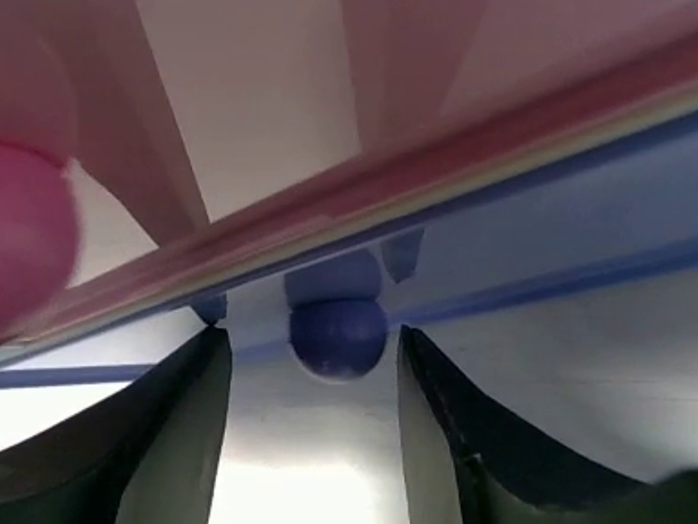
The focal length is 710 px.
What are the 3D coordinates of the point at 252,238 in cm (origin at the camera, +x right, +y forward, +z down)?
(-1.3, 9.6, -0.3)

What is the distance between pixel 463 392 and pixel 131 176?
5.8cm

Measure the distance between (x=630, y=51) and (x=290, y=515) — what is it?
171 millimetres

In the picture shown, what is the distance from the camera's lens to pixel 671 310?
0.131m

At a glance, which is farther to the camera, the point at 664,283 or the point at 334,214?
the point at 664,283

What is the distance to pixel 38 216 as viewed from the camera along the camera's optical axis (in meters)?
0.061

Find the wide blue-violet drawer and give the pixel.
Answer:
(633, 222)

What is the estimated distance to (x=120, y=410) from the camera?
0.320 ft

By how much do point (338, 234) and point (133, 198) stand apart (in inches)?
1.02

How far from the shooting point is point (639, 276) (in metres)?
0.135

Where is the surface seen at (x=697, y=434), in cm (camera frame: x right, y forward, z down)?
(6.2, 12.6, 3.1)

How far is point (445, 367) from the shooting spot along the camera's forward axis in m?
0.120

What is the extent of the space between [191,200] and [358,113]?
26 mm

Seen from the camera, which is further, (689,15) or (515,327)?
(515,327)

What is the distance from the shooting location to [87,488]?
0.070m

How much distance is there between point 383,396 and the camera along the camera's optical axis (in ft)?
0.588

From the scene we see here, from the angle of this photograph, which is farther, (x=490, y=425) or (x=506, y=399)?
(x=506, y=399)

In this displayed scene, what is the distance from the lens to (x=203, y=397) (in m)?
0.117
